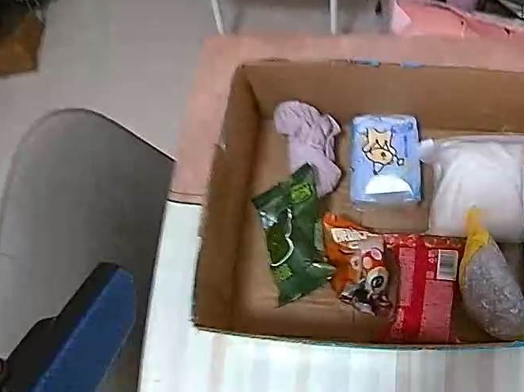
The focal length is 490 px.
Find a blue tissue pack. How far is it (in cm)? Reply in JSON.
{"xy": [386, 162], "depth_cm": 49.1}
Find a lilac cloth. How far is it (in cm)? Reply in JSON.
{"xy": [309, 134], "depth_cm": 48.6}
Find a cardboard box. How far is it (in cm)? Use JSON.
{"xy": [238, 142], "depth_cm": 47.1}
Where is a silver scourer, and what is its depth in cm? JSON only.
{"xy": [492, 284], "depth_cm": 39.4}
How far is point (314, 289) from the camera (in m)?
0.454
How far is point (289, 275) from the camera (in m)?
0.417
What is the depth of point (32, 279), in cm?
36.9
